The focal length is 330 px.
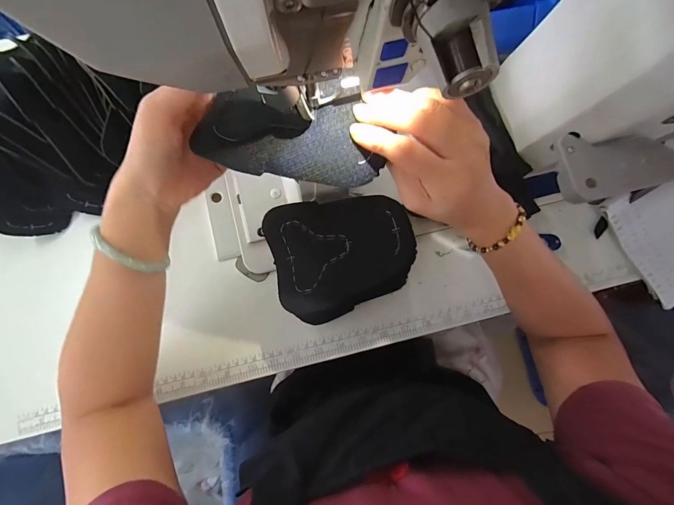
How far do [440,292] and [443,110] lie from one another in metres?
0.239

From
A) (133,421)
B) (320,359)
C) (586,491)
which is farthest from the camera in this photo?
(320,359)

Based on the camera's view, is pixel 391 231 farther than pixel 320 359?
No

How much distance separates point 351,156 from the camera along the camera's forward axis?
9.17 inches

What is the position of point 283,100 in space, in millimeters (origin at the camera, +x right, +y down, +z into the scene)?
(-33, -95, 208)

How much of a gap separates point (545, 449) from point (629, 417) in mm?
84

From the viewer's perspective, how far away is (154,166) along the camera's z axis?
0.236 meters

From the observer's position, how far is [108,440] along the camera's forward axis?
0.286 meters

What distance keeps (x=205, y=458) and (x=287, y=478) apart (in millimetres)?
577

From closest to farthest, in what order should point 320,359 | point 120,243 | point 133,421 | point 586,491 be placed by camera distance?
point 586,491, point 120,243, point 133,421, point 320,359

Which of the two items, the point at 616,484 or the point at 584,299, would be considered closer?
the point at 616,484

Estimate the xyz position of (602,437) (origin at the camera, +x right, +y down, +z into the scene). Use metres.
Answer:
(0.189, 0.131, 0.237)

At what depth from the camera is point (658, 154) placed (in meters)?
0.326

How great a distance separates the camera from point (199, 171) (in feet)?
0.864

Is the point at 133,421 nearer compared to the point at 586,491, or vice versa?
the point at 586,491

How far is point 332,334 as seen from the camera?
38.9 cm

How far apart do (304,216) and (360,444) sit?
0.202 m

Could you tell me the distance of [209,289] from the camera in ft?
1.309

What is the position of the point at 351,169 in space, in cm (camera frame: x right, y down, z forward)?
(1.0, -5.8, 23.3)

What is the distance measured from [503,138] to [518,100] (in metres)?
0.044

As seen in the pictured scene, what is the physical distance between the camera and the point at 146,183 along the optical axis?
241mm

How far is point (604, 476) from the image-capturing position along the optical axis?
0.679 ft

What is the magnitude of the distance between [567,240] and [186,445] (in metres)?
0.761
